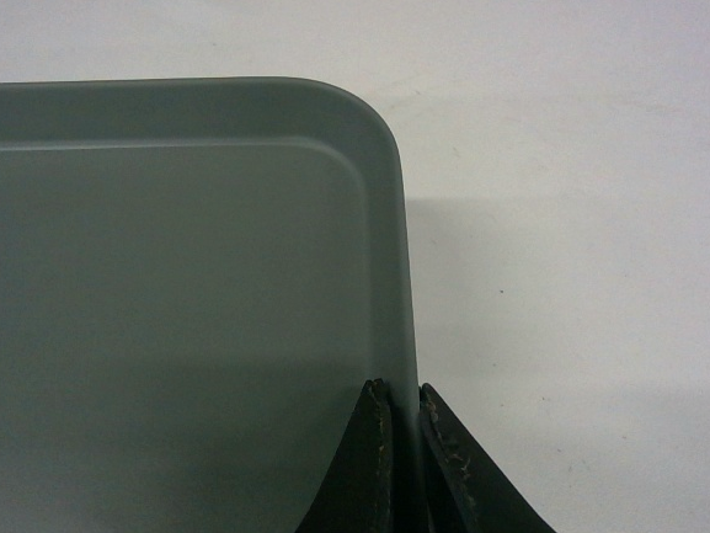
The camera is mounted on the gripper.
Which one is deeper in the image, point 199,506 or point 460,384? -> point 460,384
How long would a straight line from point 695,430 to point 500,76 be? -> 19.4 centimeters
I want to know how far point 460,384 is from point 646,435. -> 5.8 centimeters
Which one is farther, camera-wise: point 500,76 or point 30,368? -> point 500,76
